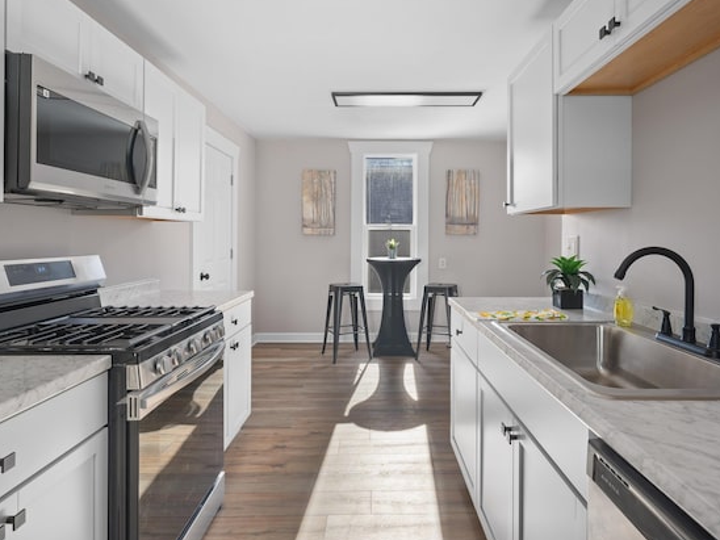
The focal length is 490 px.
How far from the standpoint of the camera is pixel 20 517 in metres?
1.00

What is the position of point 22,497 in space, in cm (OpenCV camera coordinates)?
(-69, 46, 102)

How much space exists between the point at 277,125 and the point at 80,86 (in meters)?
3.30

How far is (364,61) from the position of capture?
324cm

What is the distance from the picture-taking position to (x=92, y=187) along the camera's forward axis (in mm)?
1802

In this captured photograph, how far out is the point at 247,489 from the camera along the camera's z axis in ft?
7.83

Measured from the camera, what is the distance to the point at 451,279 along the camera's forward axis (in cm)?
567

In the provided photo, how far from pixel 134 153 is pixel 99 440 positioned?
1256mm

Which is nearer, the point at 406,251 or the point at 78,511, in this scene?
the point at 78,511

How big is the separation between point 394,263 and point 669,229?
10.7 ft

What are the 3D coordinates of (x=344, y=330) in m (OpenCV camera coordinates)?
(-0.17, 0.69, 5.68)

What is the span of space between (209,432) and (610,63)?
80.3 inches

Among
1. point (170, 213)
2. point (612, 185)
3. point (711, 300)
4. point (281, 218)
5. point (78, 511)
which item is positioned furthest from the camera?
point (281, 218)

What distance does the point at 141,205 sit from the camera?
229 cm

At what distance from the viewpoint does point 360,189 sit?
5.64 meters

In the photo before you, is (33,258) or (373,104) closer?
(33,258)

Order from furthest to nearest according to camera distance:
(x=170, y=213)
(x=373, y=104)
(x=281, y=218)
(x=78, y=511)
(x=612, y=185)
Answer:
(x=281, y=218), (x=373, y=104), (x=170, y=213), (x=612, y=185), (x=78, y=511)

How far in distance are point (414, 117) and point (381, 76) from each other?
3.72 feet

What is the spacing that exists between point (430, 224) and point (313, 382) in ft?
7.94

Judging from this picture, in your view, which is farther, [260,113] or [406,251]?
[406,251]

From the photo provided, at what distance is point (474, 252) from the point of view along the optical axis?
565 cm

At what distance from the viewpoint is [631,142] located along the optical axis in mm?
2088

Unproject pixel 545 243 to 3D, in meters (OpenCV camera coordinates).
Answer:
(2.13, -0.30, 5.61)
